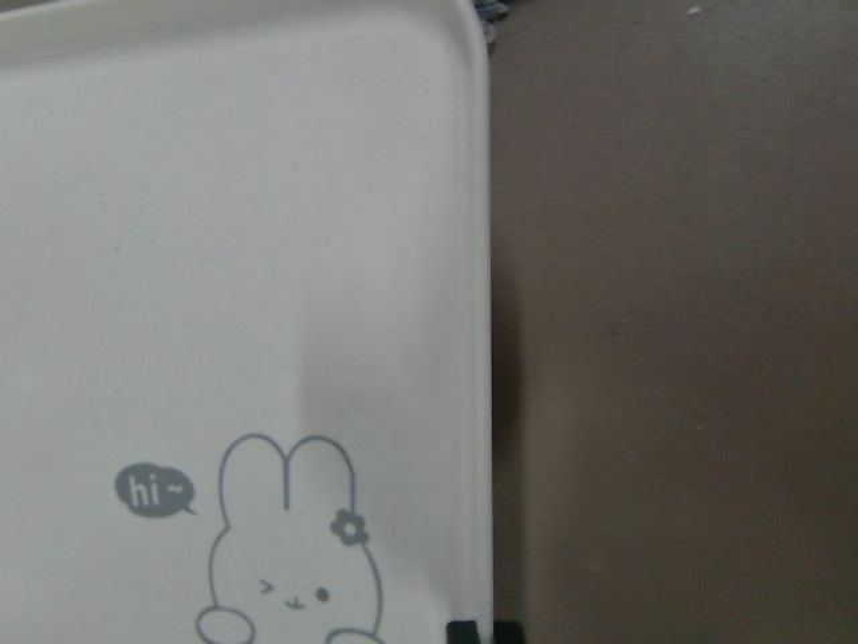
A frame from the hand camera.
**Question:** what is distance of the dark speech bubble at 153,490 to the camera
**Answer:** 18.4cm

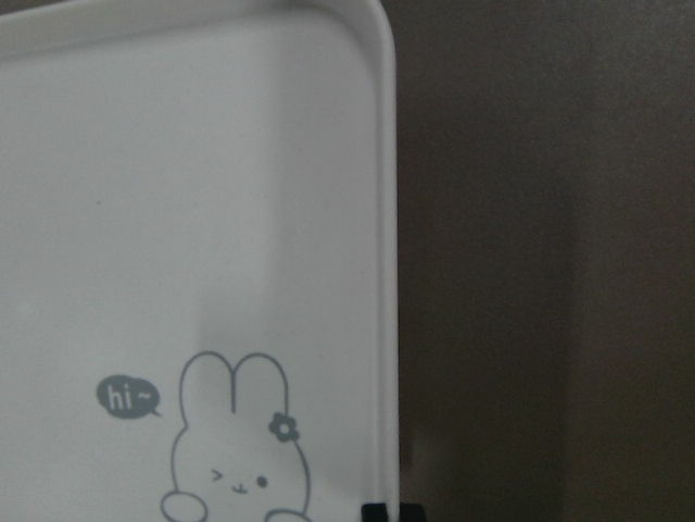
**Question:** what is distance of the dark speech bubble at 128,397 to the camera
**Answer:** 19.6cm

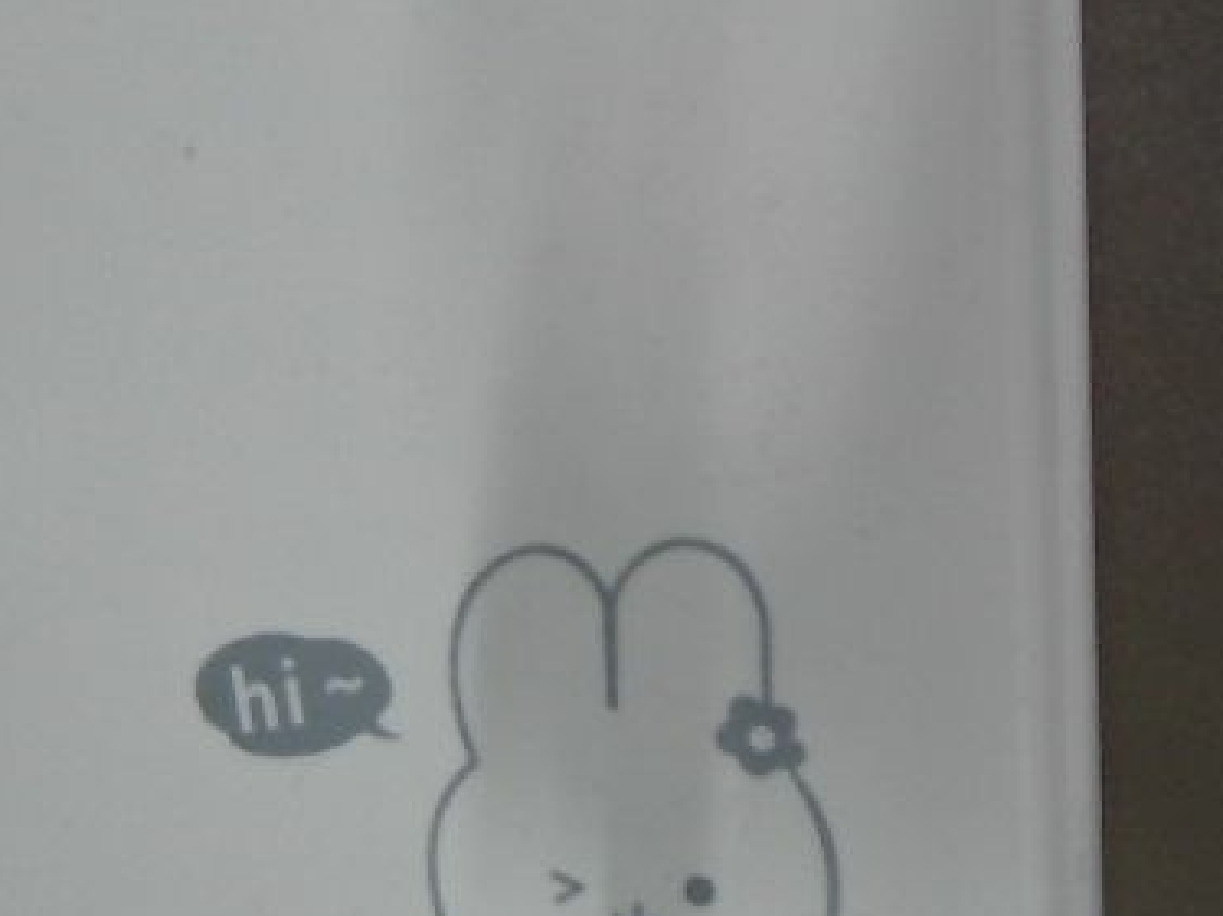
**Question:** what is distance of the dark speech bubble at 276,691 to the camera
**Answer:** 19.9cm

